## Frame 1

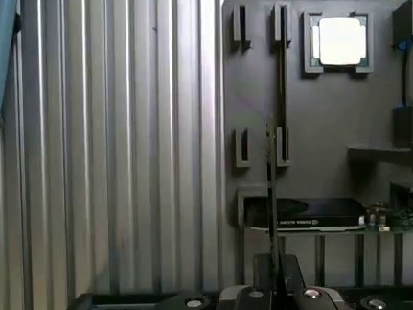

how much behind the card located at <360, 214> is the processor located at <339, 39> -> 5.5 cm.
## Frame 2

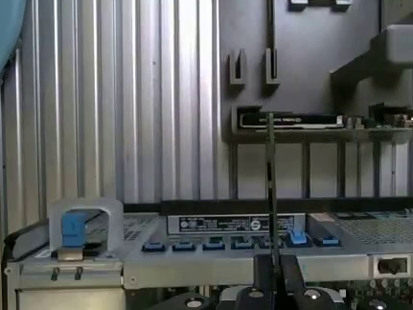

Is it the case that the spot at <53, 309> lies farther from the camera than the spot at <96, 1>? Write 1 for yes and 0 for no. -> 0
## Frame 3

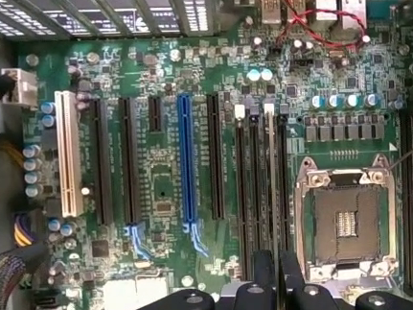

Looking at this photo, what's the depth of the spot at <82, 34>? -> 27.2 cm.
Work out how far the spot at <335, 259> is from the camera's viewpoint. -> 27.4 cm.
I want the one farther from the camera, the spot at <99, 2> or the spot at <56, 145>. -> The spot at <56, 145>.
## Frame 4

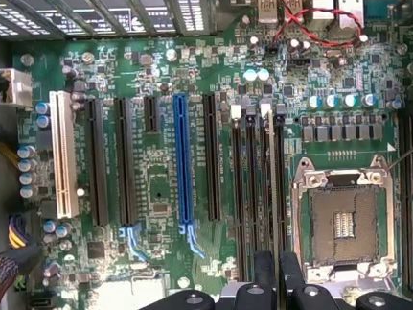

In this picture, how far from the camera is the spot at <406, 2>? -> 25.6 cm.
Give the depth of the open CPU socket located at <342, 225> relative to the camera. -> 27.2 cm.
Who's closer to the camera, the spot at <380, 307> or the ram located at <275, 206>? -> The spot at <380, 307>.
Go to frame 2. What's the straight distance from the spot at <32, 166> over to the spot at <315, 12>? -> 33.9 cm.
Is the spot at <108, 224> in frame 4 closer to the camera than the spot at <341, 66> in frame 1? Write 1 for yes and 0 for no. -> 1
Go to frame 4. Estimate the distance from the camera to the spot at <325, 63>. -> 27.2 cm.
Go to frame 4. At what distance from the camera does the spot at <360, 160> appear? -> 27.2 cm.
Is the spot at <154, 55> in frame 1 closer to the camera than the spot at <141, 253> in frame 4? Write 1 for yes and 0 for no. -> 0
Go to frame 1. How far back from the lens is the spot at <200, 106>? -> 36.2 cm.
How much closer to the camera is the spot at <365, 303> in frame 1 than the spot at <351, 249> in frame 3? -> 17.6 cm.
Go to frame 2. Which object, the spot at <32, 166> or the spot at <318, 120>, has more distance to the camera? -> The spot at <32, 166>.
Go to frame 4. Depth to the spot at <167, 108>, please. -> 27.8 cm.
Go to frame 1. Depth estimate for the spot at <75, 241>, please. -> 36.8 cm.
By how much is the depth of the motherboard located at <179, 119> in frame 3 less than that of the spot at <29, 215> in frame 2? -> 14.1 cm.
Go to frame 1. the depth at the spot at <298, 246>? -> 36.3 cm.
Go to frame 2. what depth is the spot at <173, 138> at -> 40.9 cm.
